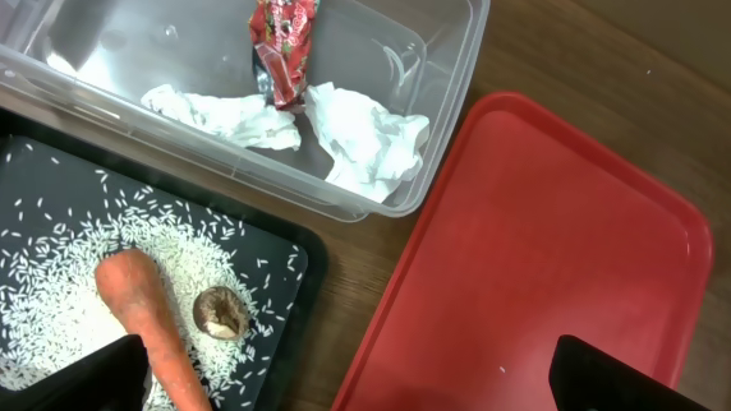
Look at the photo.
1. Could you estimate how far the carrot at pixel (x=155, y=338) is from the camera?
The camera sees the carrot at pixel (x=155, y=338) at a depth of 277 millimeters.
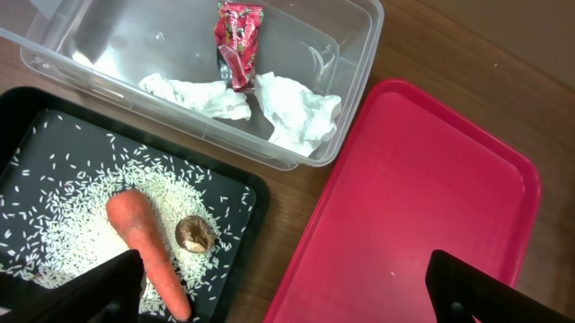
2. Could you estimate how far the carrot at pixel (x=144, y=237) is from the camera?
The camera sees the carrot at pixel (x=144, y=237) at a depth of 281 millimeters.
